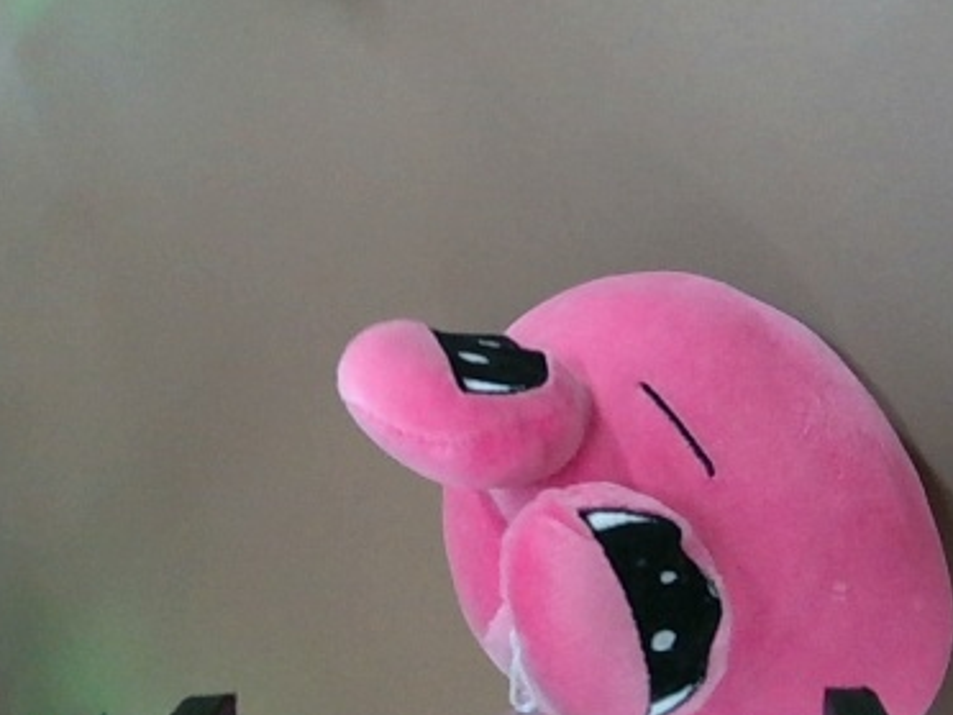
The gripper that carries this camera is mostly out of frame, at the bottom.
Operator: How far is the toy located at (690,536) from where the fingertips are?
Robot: The Euclidean distance from the gripper fingertips to the toy located at (690,536) is 8.5 cm.
